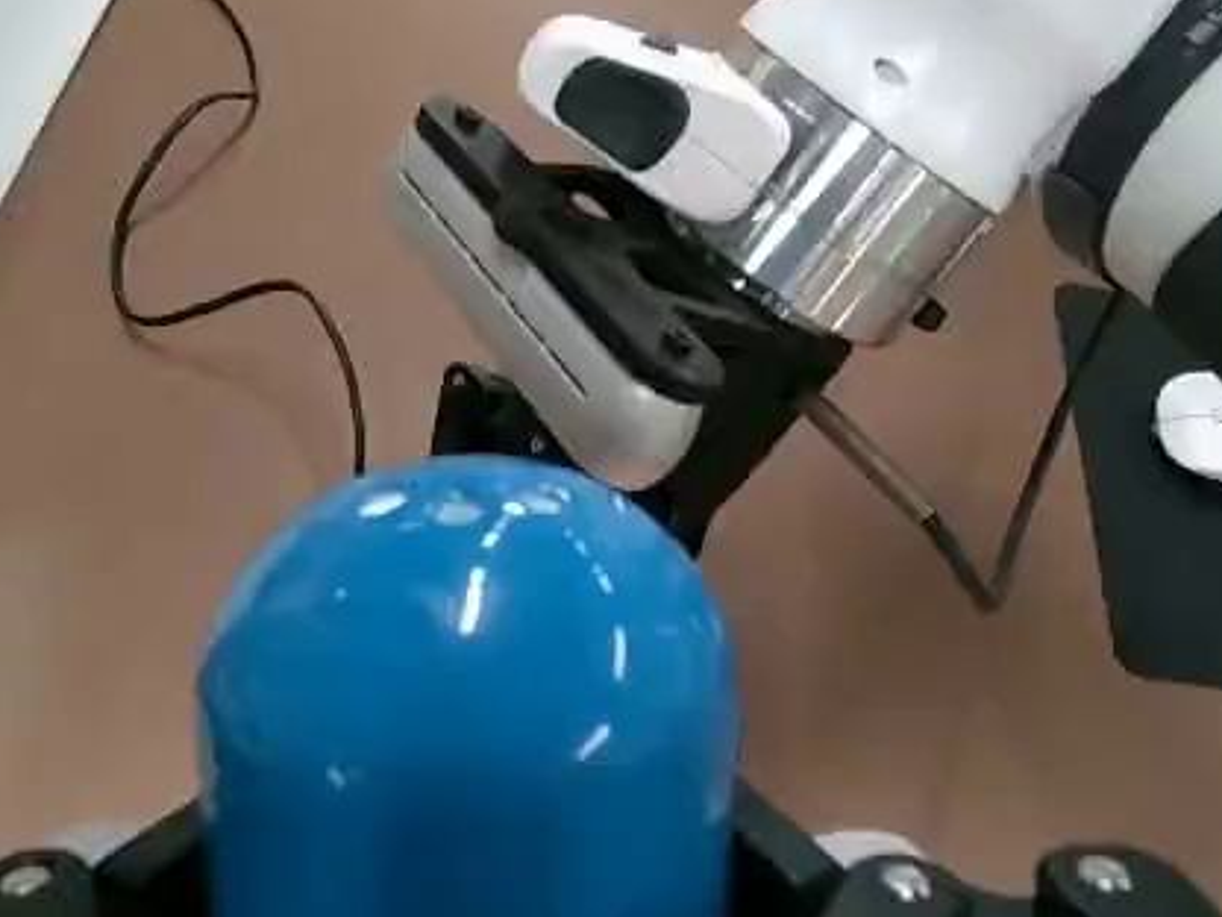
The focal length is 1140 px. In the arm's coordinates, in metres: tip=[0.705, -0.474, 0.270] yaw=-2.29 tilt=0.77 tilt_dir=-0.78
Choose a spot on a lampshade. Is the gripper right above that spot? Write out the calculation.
Lampshade: at (468, 683)
Spot straight below the gripper: (506, 747)
Gap right in the image: about -0.003 m
Gap up in the image: about -0.012 m (measured parallel to the ground, though from here the point appears above the landing spot)
Image right, in the arm's axes = (cos(yaw), sin(yaw)) = (cos(-2.29), sin(-2.29)) = (-0.659, -0.752)
Image up, in the arm's axes = (-sin(yaw), cos(yaw)) = (0.752, -0.659)
Move = gap right * image right + gap up * image up = -0.003 * (-0.659, -0.752) + (-0.012) * (0.752, -0.659) = (-0.007, 0.010) m
New position = tip + move = (0.705, -0.474) + (-0.007, 0.010) = (0.698, -0.464) m
Distance to move = sqrt((-0.007)^2 + 0.010^2) = 0.012 m
Lined up (within 0.02 m)? 0.012 < 0.02, so yes
